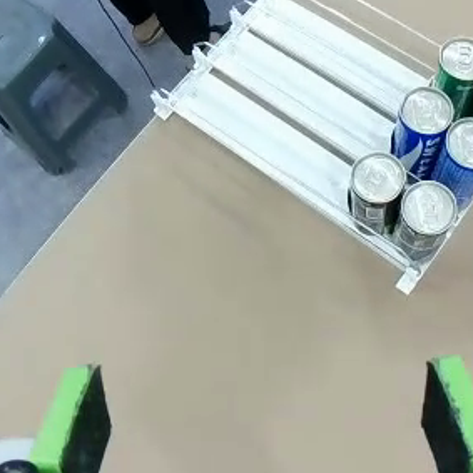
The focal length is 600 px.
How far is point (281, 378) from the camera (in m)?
0.617
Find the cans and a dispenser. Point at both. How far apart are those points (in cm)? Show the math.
Cans: at (438, 137), depth ≈ 54.9 cm
Dispenser: at (281, 87), depth ≈ 73.2 cm
Offset across the image ≈ 16.1 cm
Depth offset = 73.2 - 54.9 = 18.3 cm
Straight-line distance = √(offset across the image² + depth offset²) = √(16.1² + 18.3²) = 24.4 cm
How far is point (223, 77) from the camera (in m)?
0.751
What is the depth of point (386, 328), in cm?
62.3
